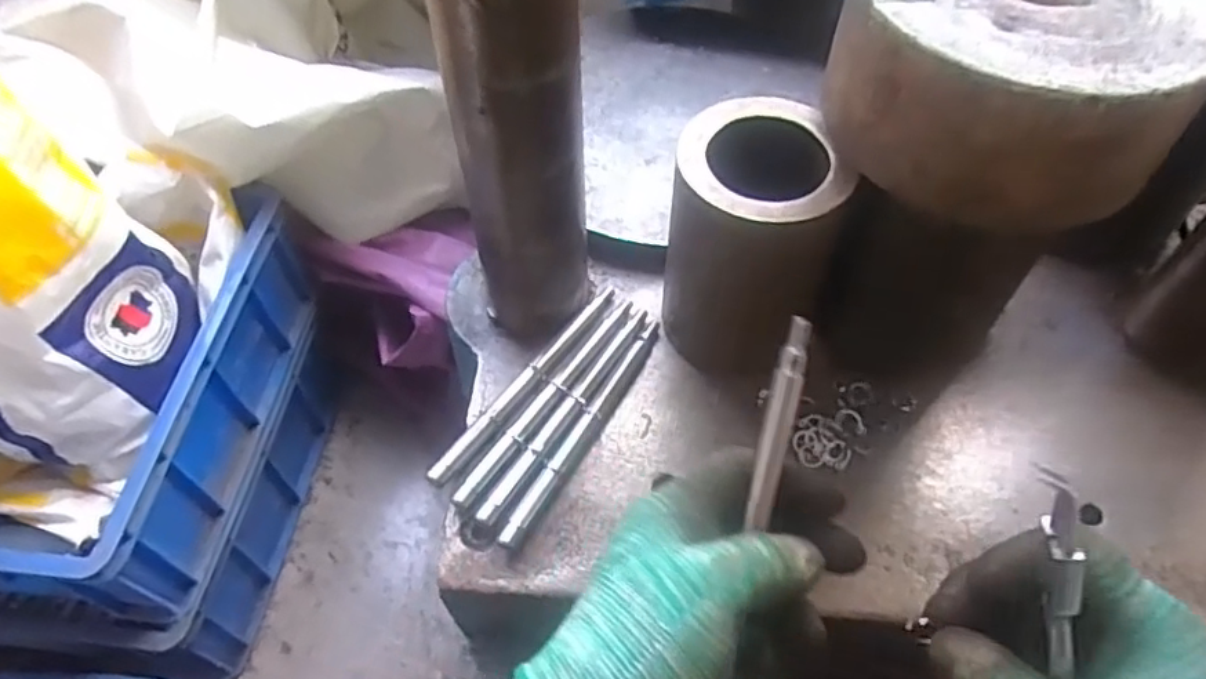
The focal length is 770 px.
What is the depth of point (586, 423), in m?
0.43
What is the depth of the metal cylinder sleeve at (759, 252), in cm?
42.4
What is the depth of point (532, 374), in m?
0.45
